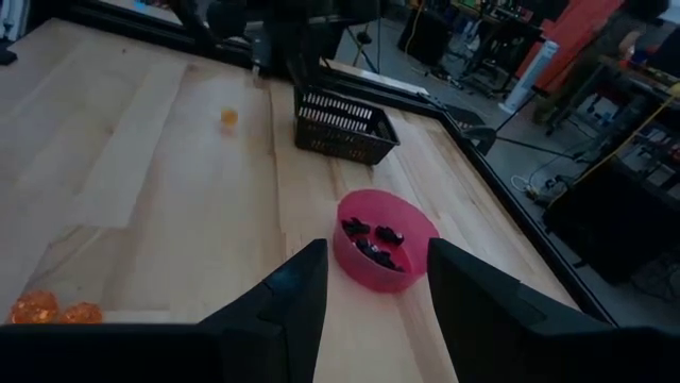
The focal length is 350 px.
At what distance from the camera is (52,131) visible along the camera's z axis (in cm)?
35.6

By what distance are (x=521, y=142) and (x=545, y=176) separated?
1.590 ft

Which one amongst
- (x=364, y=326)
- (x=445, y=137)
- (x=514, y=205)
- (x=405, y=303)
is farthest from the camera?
(x=445, y=137)

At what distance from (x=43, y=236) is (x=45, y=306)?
6.8cm

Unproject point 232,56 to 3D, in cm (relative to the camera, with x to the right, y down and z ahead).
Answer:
(-20.1, -24.4, 62.4)

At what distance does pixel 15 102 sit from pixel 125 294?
275mm

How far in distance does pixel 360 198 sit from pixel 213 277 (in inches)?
6.97

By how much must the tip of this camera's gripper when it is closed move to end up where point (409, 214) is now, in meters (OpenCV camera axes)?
(0.067, 0.007, 0.297)

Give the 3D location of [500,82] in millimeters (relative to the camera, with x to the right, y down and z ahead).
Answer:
(2049, -1431, 4495)

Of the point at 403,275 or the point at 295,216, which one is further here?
the point at 295,216

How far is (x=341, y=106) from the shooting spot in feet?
1.857

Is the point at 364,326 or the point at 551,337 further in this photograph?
the point at 364,326

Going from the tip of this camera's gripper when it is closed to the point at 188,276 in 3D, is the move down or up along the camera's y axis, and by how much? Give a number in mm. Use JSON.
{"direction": "down", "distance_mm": 52}

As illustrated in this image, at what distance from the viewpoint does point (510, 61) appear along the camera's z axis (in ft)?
13.940

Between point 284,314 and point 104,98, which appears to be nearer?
point 284,314

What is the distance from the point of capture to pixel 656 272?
2190mm

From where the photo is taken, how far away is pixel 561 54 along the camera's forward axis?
402.5cm

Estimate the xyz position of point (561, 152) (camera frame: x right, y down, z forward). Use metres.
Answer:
(2.267, -0.413, 3.582)

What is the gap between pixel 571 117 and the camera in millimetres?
3939

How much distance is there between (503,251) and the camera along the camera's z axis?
0.485 meters

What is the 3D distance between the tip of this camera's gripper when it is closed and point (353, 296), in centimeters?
24.1

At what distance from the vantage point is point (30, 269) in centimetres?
25.0

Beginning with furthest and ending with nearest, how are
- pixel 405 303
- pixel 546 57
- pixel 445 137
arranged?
pixel 546 57
pixel 445 137
pixel 405 303

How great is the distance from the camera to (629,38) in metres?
3.147

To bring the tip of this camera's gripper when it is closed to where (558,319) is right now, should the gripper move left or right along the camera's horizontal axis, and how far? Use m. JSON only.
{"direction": "right", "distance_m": 0.026}

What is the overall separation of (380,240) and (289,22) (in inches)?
10.21

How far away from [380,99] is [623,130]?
300.8 cm
